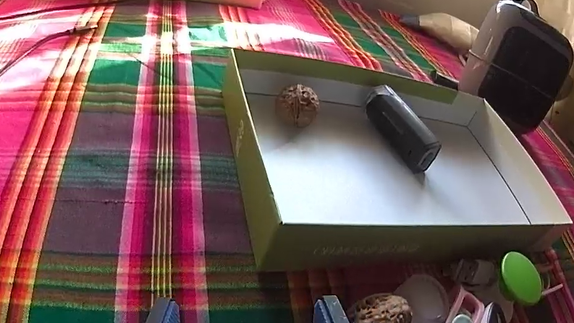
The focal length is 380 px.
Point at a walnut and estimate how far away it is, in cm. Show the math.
Position in the image: (297, 105)
Endpoints: (276, 98), (317, 111)
Size in the image = √((317 − 276)² + (111 − 98)²) = 43 px
Physical size ≈ 2.7 cm
Distance from the camera = focal length × physical size ÷ size in the image = 380 × 2.7 ÷ 43 = 23.9 cm
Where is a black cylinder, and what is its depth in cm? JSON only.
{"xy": [402, 136], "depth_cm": 23.9}
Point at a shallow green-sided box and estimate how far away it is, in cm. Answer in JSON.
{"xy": [387, 250], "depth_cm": 17.1}
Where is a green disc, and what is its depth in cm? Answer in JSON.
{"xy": [521, 278], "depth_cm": 16.3}
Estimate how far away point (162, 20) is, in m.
0.328
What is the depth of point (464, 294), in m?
0.160
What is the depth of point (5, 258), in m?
0.146
